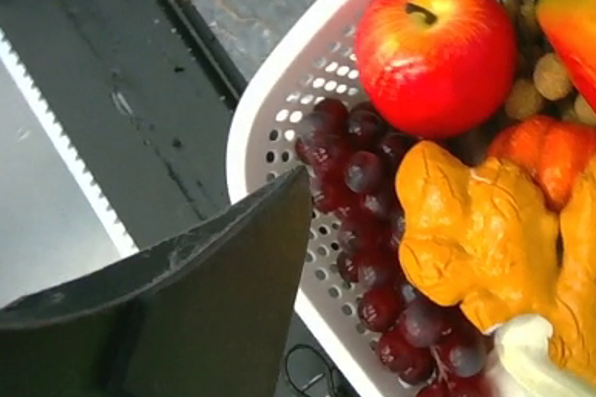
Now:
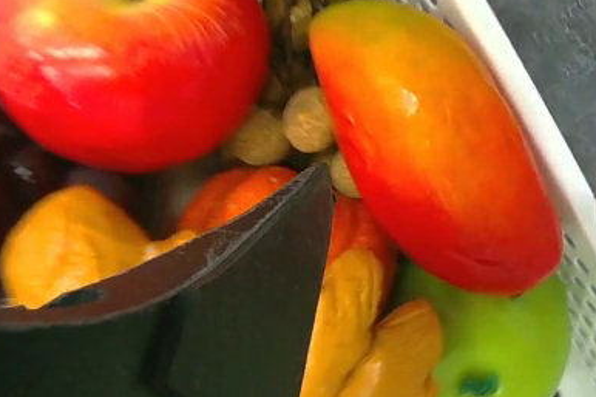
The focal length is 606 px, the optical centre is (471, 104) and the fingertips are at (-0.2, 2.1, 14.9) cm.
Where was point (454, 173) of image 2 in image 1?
out of view
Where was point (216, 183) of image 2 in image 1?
[501, 134]
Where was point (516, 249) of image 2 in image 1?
out of view
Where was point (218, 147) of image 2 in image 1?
[498, 108]
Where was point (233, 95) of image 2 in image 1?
[501, 67]
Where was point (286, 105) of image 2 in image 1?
[533, 71]
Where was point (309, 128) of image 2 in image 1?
[552, 81]
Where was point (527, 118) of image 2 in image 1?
out of view
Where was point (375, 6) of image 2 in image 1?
out of view
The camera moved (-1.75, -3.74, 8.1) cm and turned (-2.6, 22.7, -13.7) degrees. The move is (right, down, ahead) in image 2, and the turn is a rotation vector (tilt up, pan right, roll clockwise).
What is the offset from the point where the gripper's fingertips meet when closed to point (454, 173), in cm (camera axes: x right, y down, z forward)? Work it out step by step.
In image 1: out of view, so can't triangulate
Estimated depth ≈ 18.0 cm
Right of the camera = (x - centre x) · depth / focal length = (454 - 471) · 18.0 / 606 = -0.5 cm
Down from the camera = (y - centre y) · depth / focal length = (173 - 104) · 18.0 / 606 = 2.0 cm
From the fingertips = (right, down, depth) - fingertips = (-0.5, 2.0, 18.0) - (-0.2, 2.1, 14.9) = (-0.3, -0.1, 3.1) cm
If I closed now, would that point be between the fingertips? no
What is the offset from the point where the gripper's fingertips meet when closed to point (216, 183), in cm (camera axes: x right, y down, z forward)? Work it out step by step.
In image 1: (501, 134)
Lens distortion: small
Corrected for the turn = (501, 134) rotated by (2.6, -22.7, 13.7) degrees = (249, 84)
Shift in y = 84 - 183 = -99 px
Pixels from centre = 84 - 104 = -20 px
Depth = (focal length · move down - pixels from centre · move ahead) / shift = (606 · (-3.74) - (-20) · 8.1) / (-99) = (-2266.44 - (-162)) / (-99) = -2104.44 / (-99) = 21.3 cm
Right of the camera = (x - centre x) · depth / focal length = (216 - 471) · 21.3 / 606 = -9.0 cm
Down from the camera = (y - centre y) · depth / focal length = (183 - 104) · 21.3 / 606 = 2.8 cm
From the fingertips = (right, down, depth) - fingertips = (-9.0, 2.8, 21.3) - (-0.2, 2.1, 14.9) = (-8.8, 0.7, 6.4) cm
If I closed now, would that point be between the fingertips? no
